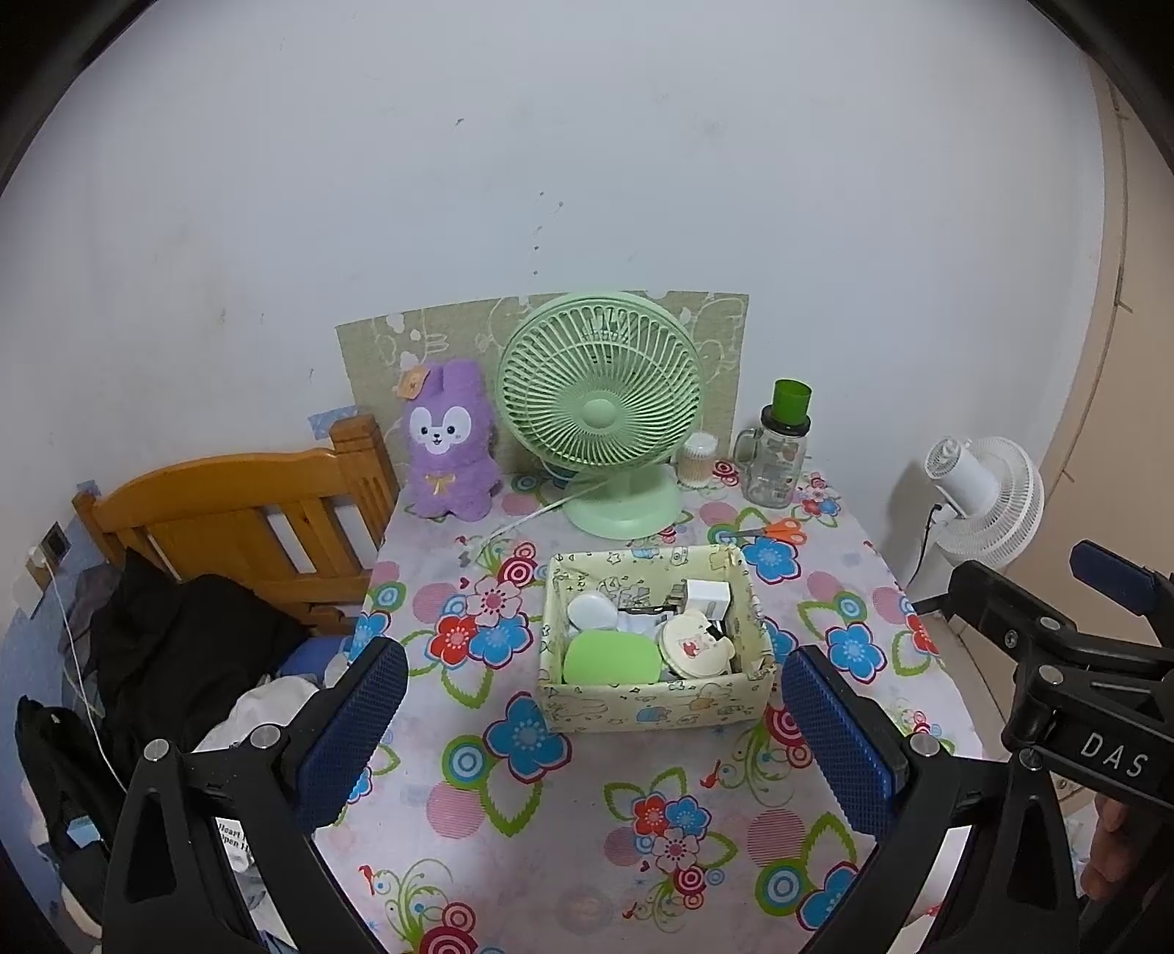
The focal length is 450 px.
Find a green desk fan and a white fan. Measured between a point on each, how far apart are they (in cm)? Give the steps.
Green desk fan: pixel (596, 376), depth ≈ 41.2 cm
White fan: pixel (972, 488), depth ≈ 62.0 cm
Gap across the image ≈ 71.3 cm
Depth gap = 62.0 - 41.2 = 20.8 cm
Distance = √(gap across the image² + depth gap²) = √(71.3² + 20.8²) = 74.3 cm
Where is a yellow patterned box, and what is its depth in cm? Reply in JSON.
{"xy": [633, 577], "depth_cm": 46.4}
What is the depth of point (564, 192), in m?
0.468
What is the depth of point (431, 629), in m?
0.498
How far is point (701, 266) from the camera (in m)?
0.547
